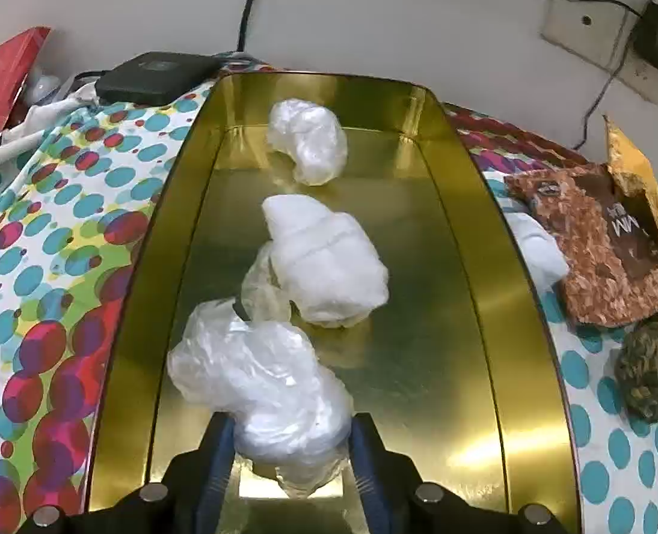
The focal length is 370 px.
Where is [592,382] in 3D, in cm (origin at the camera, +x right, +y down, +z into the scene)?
(16.1, 6.0, 17.2)

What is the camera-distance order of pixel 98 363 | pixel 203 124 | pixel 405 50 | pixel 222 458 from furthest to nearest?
pixel 405 50
pixel 203 124
pixel 98 363
pixel 222 458

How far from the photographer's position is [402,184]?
0.24 m

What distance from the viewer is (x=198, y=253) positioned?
19.1cm

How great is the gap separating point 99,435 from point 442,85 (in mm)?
418

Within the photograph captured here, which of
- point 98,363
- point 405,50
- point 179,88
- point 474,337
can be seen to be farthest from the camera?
point 405,50

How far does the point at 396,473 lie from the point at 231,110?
0.868 ft

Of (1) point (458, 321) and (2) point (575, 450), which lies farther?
(1) point (458, 321)

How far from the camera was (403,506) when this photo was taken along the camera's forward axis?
68 mm

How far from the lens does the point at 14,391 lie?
0.13 metres

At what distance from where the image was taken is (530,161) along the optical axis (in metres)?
0.31

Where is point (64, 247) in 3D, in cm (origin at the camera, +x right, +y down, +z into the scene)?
(-16.8, -1.9, 19.3)

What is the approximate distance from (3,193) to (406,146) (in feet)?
1.17

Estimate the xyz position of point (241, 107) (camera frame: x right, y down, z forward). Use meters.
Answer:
(-0.064, -0.125, 0.261)

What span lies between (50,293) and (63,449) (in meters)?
0.10

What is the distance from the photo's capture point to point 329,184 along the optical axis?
23.8 cm

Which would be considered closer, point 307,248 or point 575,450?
point 575,450

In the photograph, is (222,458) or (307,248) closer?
(222,458)

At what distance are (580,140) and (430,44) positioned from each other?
208 millimetres

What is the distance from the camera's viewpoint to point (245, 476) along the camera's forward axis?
0.13 m

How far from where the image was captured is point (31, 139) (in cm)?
26.0

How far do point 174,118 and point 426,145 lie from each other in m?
0.21

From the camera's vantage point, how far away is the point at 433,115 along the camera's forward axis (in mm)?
238
